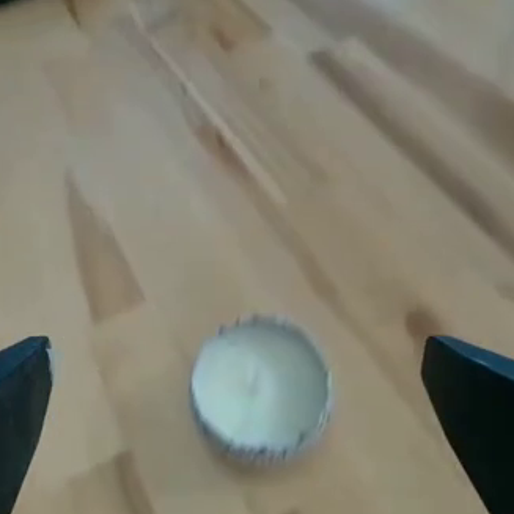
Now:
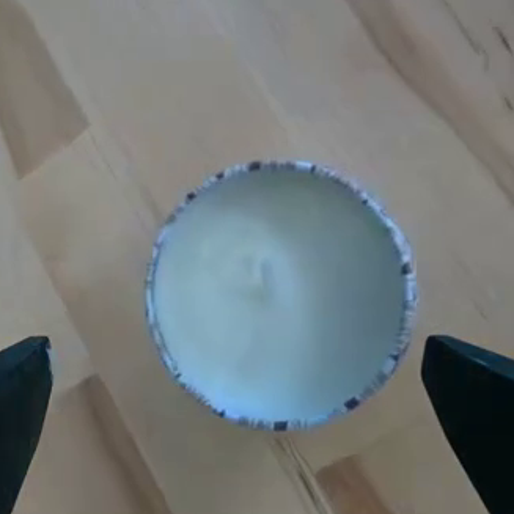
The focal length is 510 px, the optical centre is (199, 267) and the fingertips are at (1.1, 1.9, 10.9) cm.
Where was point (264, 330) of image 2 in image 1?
[253, 409]
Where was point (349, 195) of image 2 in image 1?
[302, 339]
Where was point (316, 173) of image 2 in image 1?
[286, 325]
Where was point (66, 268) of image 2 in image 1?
[117, 382]
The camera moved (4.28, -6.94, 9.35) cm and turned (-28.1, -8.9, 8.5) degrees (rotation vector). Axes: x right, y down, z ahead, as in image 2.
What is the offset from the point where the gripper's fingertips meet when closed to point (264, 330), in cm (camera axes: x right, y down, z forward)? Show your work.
Match in image 1: (253, 409)
Lens distortion: small
With the camera's turn undone = (253, 409) rotated by (28.1, 8.9, -8.5) degrees = (338, 138)
Parallax in y = 138 - 330 = -192 px
Pixels from centre = 138 - 267 = -129 px
Depth = (focal length * move down - pixels from centre * move ahead) / parallax = (510 * (-6.94) - (-129) * 9.35) / (-192) = (-3539.4 - (-1206.15)) / (-192) = -2333.25 / (-192) = 12.2 cm
Right of the camera = (x - centre x) * depth / focal length = (264 - 199) * 12.2 / 510 = 1.6 cm
Down from the camera = (y - centre y) * depth / focal length = (330 - 267) * 12.2 / 510 = 1.5 cm
From the fingertips = (right, down, depth) - fingertips = (1.6, 1.5, 12.2) - (1.1, 1.9, 10.9) = (0.5, -0.4, 1.3) cm
Between the fingers? maybe
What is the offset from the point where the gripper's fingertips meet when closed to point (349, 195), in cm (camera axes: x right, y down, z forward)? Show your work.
Match in image 1: (302, 339)
Lens distortion: small
With the camera's turn undone = (302, 339) rotated by (28.1, 8.9, -8.5) degrees = (389, 53)
Parallax in y = 53 - 195 = -142 px
Pixels from centre = 53 - 267 = -214 px
Depth = (focal length * move down - pixels from centre * move ahead) / parallax = (510 * (-6.94) - (-214) * 9.35) / (-142) = (-3539.4 - (-2000.9)) / (-142) = -1538.5 / (-142) = 10.8 cm
Right of the camera = (x - centre x) * depth / focal length = (349 - 199) * 10.8 / 510 = 3.2 cm
Down from the camera = (y - centre y) * depth / focal length = (195 - 267) * 10.8 / 510 = -1.5 cm
From the fingertips = (right, down, depth) - fingertips = (3.2, -1.5, 10.8) - (1.1, 1.9, 10.9) = (2.1, -3.4, -0.1) cm
Between the fingers? no
